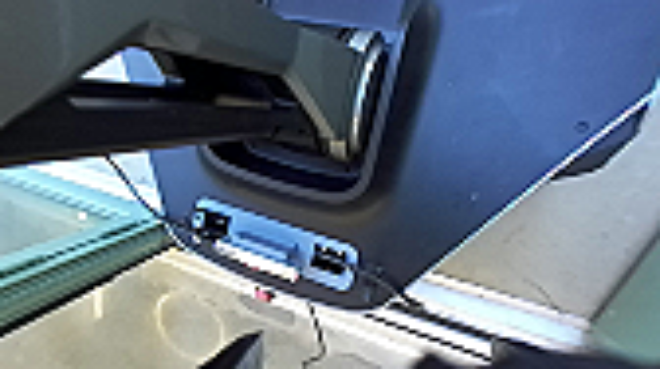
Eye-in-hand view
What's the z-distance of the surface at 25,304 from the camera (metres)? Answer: 0.572 metres
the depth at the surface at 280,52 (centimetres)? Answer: 20.2 centimetres
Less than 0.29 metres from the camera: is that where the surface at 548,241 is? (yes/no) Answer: no
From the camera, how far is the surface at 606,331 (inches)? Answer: 22.1 inches
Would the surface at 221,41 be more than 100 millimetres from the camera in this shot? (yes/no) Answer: yes
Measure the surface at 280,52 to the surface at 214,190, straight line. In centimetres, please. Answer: 28.4 centimetres
